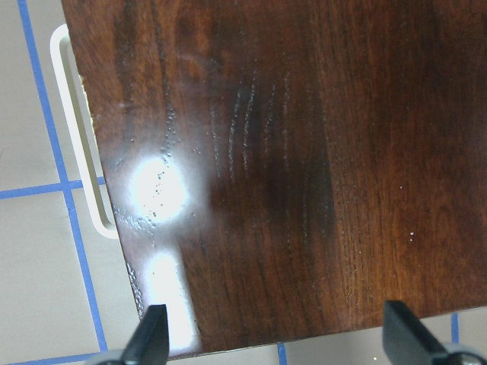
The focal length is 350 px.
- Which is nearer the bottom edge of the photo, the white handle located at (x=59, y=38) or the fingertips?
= the fingertips
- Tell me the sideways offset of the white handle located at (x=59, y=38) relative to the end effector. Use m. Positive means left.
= 0.150
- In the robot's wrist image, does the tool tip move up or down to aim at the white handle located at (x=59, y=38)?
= up
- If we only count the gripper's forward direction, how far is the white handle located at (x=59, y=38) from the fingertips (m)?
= 0.116
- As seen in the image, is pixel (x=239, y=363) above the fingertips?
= no
